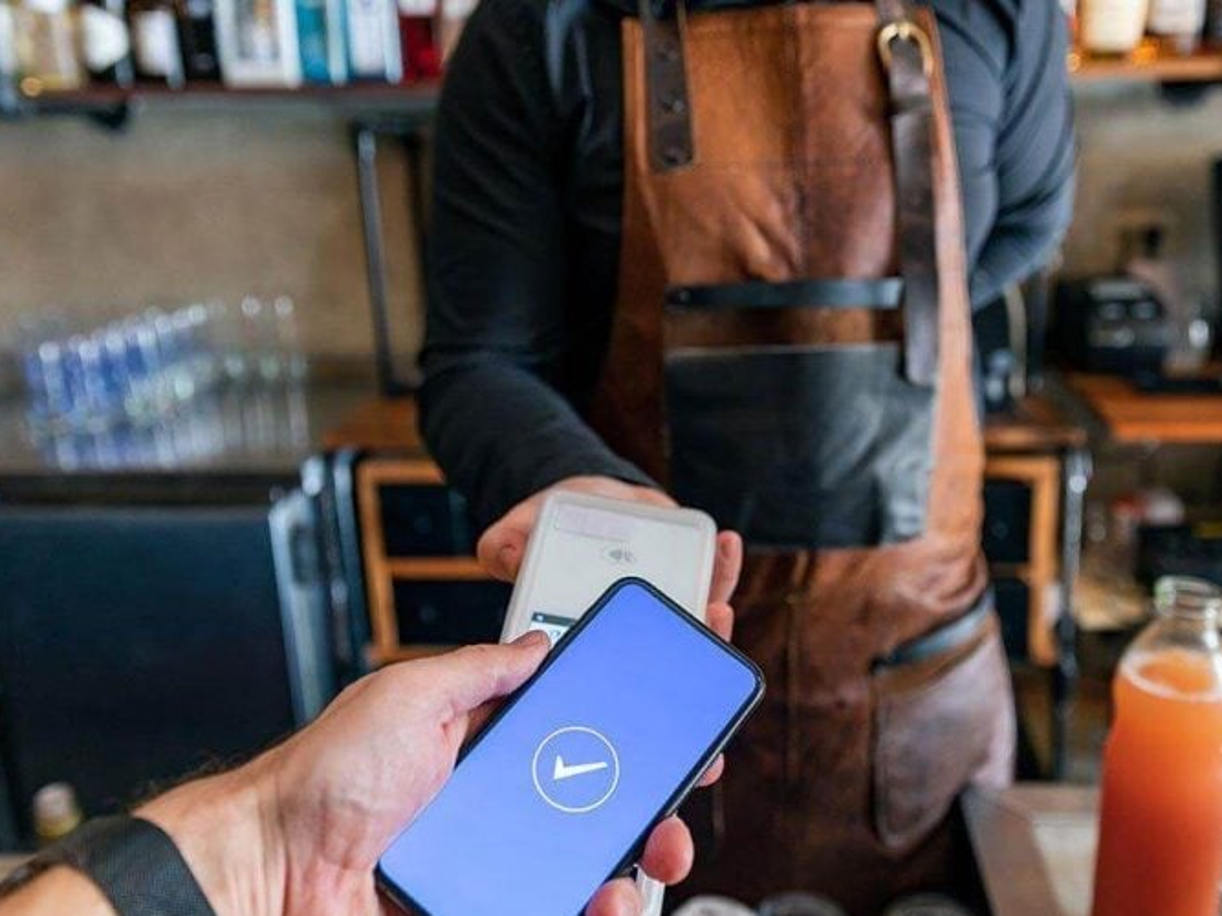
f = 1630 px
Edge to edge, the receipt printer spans 0.16 metres.
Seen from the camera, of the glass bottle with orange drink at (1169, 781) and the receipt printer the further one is the receipt printer.
